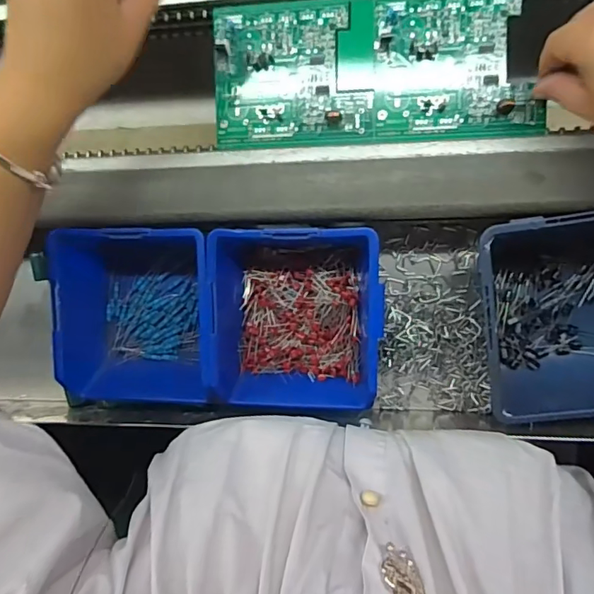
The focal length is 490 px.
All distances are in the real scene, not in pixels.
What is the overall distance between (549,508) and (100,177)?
354mm

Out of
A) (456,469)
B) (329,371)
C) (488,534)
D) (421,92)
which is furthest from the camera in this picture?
(329,371)

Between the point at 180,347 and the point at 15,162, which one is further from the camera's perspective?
the point at 180,347

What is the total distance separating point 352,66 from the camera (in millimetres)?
336

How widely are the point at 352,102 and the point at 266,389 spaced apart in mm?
220

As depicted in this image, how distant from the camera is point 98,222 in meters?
0.355

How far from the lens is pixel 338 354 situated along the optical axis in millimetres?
381

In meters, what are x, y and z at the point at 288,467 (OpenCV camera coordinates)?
(-0.005, 0.100, 0.291)

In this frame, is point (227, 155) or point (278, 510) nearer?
point (278, 510)

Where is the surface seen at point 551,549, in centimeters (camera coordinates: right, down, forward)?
(12.3, 12.2, 23.8)

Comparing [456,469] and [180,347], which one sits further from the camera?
[180,347]

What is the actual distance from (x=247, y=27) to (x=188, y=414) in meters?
0.293

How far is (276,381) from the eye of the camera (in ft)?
1.277

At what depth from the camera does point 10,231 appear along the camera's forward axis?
31.0 cm

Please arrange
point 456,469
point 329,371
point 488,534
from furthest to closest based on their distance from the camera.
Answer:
point 329,371 → point 456,469 → point 488,534

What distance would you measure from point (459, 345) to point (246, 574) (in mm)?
233

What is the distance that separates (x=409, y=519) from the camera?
0.266 metres

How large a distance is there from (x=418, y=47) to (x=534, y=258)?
0.559 ft

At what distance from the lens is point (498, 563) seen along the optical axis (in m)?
0.235

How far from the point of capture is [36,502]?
0.248 metres

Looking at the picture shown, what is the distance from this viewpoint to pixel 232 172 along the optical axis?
34.5 cm

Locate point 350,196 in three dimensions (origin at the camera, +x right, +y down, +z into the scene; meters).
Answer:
(0.036, -0.067, 0.330)

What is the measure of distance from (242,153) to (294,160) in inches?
1.51
